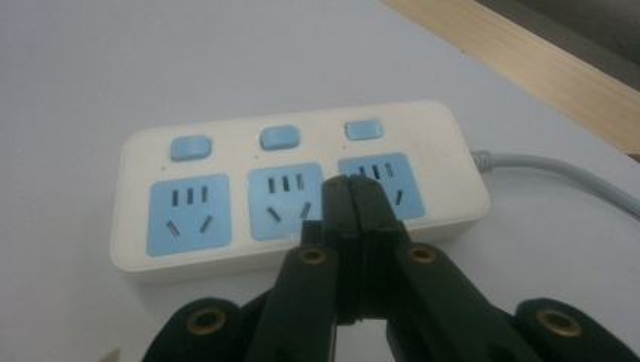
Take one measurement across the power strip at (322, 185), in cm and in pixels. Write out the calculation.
Real span ≈ 16.6 cm
Endpoints: (115, 210), (474, 168)
Span in the image = sqrt((474 - 115)^2 + (210 - 168)^2) = 361 px
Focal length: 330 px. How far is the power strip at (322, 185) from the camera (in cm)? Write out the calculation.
Distance = focal length * real span / span in the image = 330 * 16.6 / 361 = 15.2 cm
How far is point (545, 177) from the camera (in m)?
0.20
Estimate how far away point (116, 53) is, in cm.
22.4
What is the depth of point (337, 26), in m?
0.25
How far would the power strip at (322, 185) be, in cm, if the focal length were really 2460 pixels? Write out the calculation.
Distance = focal length * real span / span in the image = 2460 * 16.6 / 361 = 113.1 cm
